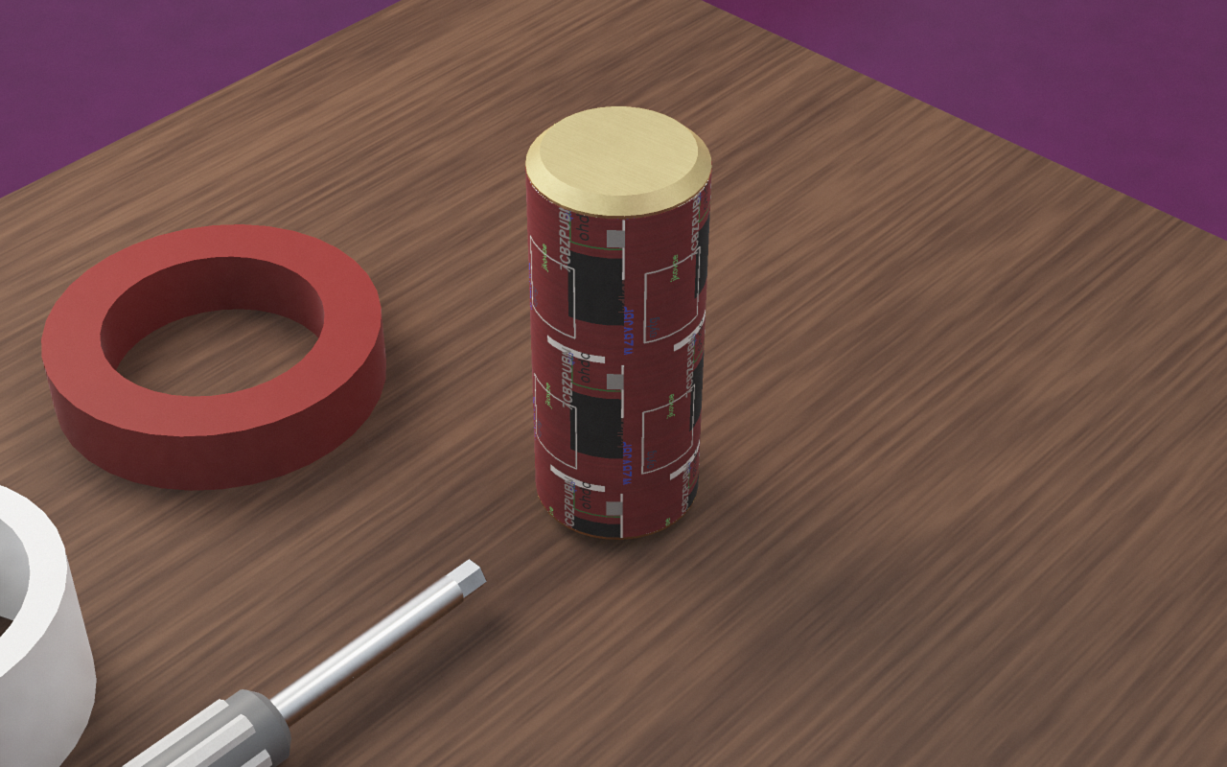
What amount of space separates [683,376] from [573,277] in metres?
0.053

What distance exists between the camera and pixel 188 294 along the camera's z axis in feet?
2.304

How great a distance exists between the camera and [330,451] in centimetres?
65.3

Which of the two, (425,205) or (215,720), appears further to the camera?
(425,205)

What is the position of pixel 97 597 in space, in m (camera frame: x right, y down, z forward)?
(-0.160, 0.066, 0.603)

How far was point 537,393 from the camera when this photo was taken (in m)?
0.599

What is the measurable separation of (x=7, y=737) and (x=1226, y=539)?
0.376 m

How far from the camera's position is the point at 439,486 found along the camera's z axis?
641 mm

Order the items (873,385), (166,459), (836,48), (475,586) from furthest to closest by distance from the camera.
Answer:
1. (836,48)
2. (873,385)
3. (166,459)
4. (475,586)

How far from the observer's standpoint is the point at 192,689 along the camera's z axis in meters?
0.575

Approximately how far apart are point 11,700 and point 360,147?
32.9 cm

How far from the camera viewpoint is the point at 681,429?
0.597 m

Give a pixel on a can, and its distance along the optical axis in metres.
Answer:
(617, 317), 0.558 metres

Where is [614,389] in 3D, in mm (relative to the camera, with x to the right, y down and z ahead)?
(0, 2, 576)

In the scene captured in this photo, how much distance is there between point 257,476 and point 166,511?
0.102ft

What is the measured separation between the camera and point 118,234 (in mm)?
746

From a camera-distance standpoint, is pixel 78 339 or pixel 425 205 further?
pixel 425 205

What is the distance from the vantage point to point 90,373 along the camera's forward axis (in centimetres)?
64.7
